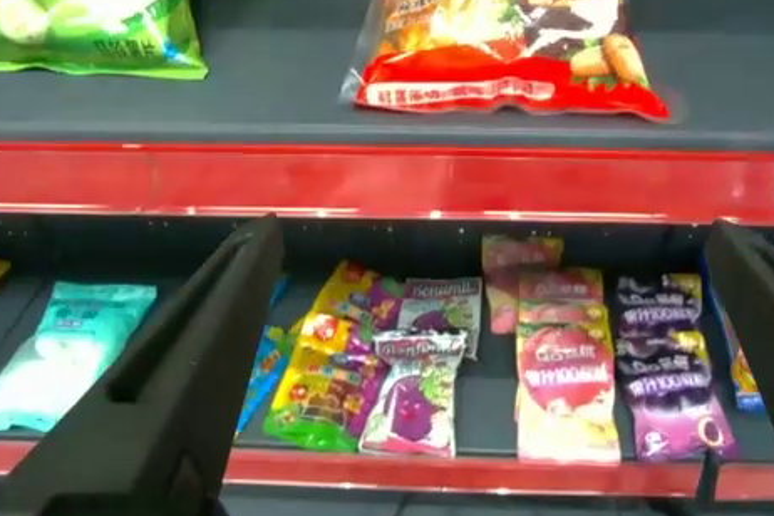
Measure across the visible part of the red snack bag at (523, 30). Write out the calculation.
Actual span ≈ 15.6 cm
Edge pixels: (364, 25), (632, 34)
Apparent span = √((632 − 364)² + (34 − 25)²) = 268 px
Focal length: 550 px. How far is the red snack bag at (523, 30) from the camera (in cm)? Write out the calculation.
Distance from the camera = focal length × actual span / apparent span = 550 × 15.6 / 268 = 32.0 cm
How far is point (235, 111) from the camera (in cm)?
31.8
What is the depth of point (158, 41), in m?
0.337
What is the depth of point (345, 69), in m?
0.354
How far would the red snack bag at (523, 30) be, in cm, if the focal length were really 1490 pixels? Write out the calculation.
Distance from the camera = focal length × actual span / apparent span = 1490 × 15.6 / 268 = 86.7 cm
